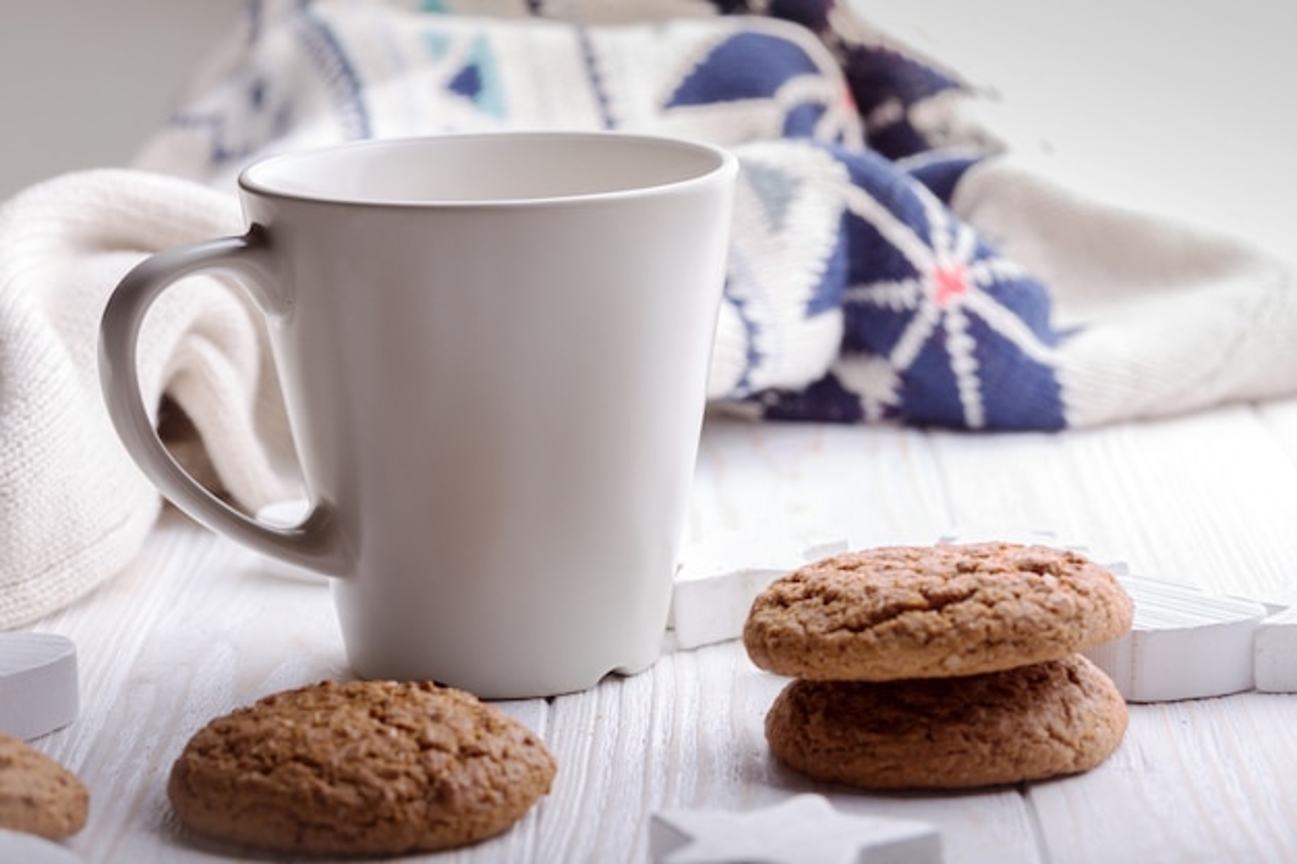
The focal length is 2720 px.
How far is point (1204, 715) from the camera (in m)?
0.505
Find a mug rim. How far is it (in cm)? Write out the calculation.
Pixel: (392, 144)
Edge pixels: (239, 177), (736, 160)
Size in pixels = sqrt((736 - 239)^2 + (177 - 160)^2) = 497 px
True size: about 9.4 cm
Depth = focal length * true size / size in pixels = 2720 * 9.4 / 497 = 51.4 cm
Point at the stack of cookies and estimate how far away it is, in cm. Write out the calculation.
Pixel: (939, 664)
Edge pixels: (757, 664), (1130, 626)
Size in pixels = sqrt((1130 - 757)^2 + (664 - 626)^2) = 375 px
True size: about 6.5 cm
Depth = focal length * true size / size in pixels = 2720 * 6.5 / 375 = 47.1 cm
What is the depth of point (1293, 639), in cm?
51.2
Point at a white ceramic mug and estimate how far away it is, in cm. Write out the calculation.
Pixel: (473, 388)
Edge pixels: (436, 139), (523, 693)
Size in pixels = sqrt((523 - 436)^2 + (693 - 139)^2) = 561 px
True size: about 10.4 cm
Depth = focal length * true size / size in pixels = 2720 * 10.4 / 561 = 50.4 cm
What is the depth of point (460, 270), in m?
0.485
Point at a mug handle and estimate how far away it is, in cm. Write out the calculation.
Pixel: (141, 429)
Edge pixels: (150, 260), (266, 554)
Size in pixels = sqrt((266 - 150)^2 + (554 - 260)^2) = 316 px
True size: about 5.8 cm
Depth = focal length * true size / size in pixels = 2720 * 5.8 / 316 = 49.9 cm
